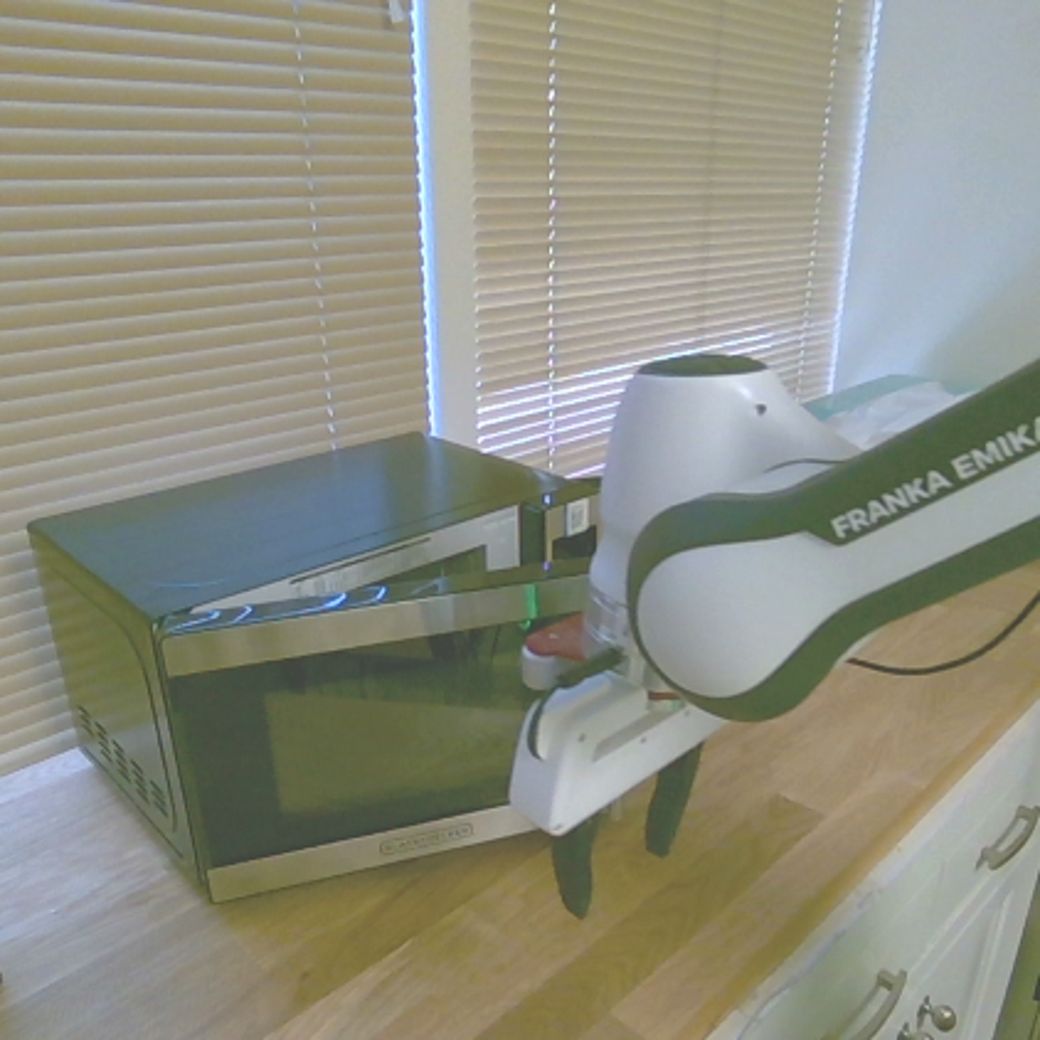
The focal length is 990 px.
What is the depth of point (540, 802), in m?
0.536
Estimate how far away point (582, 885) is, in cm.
60.5
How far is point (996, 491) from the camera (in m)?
0.337
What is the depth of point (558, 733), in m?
0.523
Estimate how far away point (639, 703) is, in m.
0.556
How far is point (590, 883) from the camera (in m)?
0.611
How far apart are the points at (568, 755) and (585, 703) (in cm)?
2.9
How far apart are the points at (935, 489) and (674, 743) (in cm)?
29.5
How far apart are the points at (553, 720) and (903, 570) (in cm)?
22.0
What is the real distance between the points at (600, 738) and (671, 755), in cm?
8.4
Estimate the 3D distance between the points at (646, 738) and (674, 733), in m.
0.030
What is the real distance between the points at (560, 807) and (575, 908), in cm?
12.0
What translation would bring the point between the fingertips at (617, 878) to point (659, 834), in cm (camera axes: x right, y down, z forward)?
3.1, -2.5, 1.8
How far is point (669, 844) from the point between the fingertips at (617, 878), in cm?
4.4
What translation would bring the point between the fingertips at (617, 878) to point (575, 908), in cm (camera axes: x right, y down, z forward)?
-3.0, 0.8, -3.8
